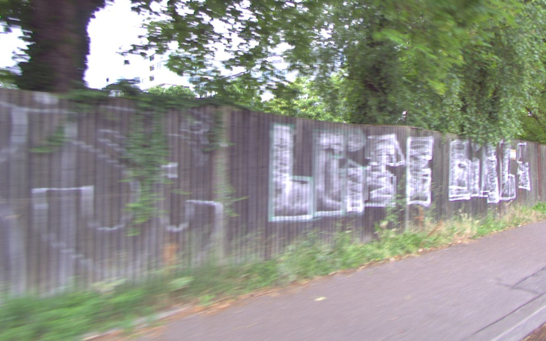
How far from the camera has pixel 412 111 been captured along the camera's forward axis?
7.78 metres

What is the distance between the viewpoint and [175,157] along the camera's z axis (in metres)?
4.56

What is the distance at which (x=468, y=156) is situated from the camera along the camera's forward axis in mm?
9032

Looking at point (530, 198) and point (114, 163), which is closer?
point (114, 163)

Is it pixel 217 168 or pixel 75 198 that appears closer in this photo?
pixel 75 198

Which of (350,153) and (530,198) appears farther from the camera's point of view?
(530,198)

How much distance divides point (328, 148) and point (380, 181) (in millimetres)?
1363

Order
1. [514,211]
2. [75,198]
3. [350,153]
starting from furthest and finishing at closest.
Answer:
[514,211], [350,153], [75,198]

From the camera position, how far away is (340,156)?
6.33 m

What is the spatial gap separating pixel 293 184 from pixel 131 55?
293cm

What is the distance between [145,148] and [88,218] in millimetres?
849

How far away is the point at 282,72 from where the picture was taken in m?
5.93

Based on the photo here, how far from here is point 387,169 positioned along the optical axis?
7.05 meters

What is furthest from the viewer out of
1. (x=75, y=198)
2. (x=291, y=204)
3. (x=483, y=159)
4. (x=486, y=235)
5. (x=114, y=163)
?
(x=483, y=159)

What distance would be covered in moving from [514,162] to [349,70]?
5.79m

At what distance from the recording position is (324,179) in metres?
6.10

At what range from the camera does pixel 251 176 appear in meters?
5.23

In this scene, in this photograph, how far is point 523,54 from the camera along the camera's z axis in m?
7.95

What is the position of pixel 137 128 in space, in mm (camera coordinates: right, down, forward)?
(-1356, -405, 4112)

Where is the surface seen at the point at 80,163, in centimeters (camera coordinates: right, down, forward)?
(-185, -6, 394)

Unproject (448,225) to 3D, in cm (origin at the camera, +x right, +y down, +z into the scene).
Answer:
(331, 99, 785)

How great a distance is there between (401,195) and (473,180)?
2.86 meters

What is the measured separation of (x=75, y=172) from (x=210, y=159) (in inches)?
57.9
